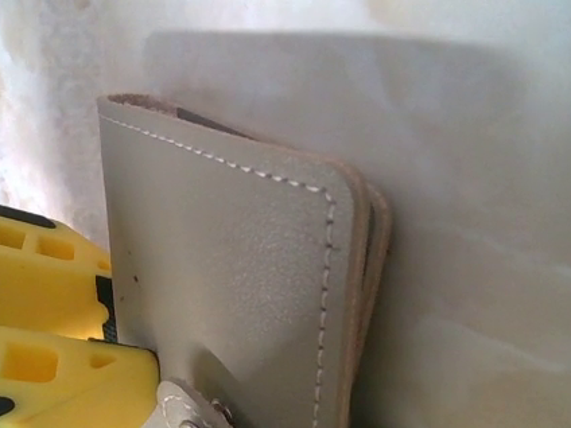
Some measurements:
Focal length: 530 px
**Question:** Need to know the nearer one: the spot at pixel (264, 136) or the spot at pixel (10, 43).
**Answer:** The spot at pixel (264, 136)

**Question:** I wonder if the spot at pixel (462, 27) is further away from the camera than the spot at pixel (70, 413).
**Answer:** No

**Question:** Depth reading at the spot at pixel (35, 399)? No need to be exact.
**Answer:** About 9 centimetres

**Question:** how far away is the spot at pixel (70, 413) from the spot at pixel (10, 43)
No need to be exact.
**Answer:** About 16 centimetres

